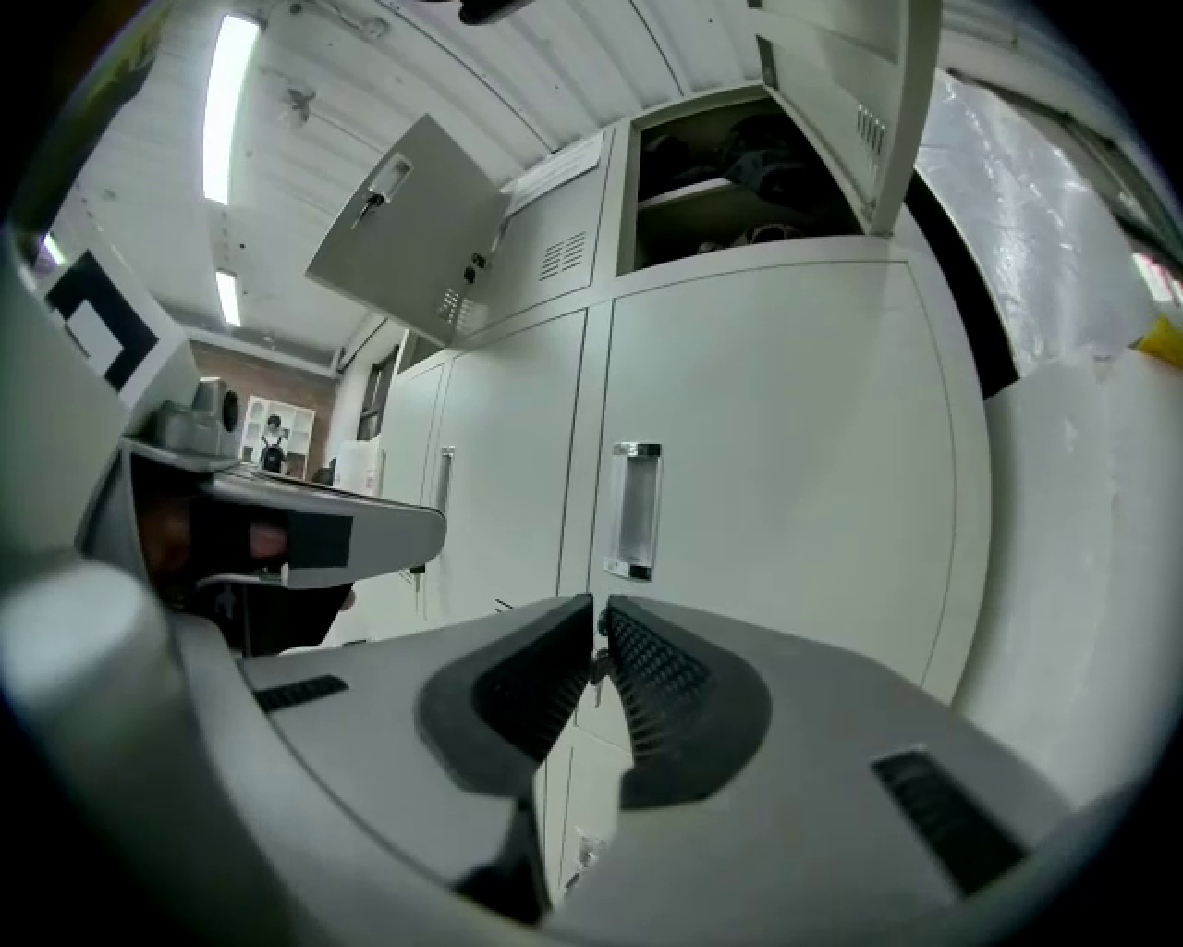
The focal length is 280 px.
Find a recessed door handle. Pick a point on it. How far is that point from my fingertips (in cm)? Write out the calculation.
Where the fingertips would meet: at (580, 597), depth: about 10.7 cm
Recessed door handle: at (634, 509), depth: about 21.6 cm
Forward = object depth - fingertip depth = 21.6 - 10.7 = 10.9 cm
Right of the fingertips: about 3.6 cm
Down from the fingertips: about -1.9 cm
Total distance = sqrt(forward^2 + right^2 + down^2) = sqrt(10.9^2 + 3.6^2 + (-1.9)^2) = 11.6 cm
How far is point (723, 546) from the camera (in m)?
0.178
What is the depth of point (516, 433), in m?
0.298
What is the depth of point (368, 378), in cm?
320.6
